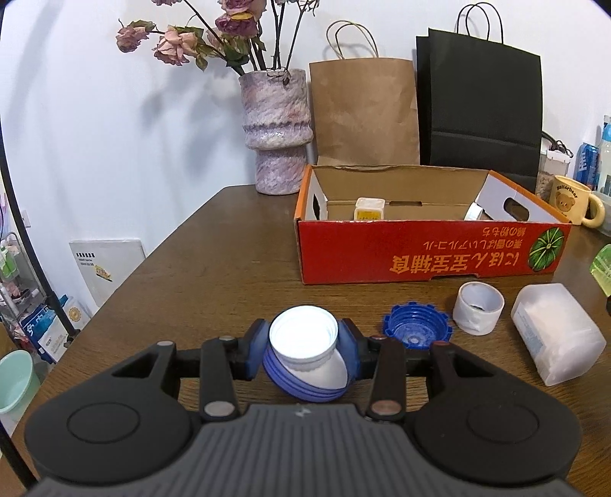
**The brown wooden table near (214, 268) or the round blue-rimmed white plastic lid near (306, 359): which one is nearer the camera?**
round blue-rimmed white plastic lid

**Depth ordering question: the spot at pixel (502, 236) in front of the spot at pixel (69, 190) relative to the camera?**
yes

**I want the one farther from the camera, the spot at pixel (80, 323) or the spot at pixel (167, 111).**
spot at pixel (80, 323)

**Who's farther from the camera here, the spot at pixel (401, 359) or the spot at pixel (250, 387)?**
spot at pixel (250, 387)

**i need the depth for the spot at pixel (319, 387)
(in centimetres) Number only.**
13.5

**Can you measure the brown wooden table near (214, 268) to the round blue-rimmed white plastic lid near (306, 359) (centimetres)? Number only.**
23.8

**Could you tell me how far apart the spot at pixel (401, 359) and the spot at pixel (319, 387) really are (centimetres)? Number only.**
6.3

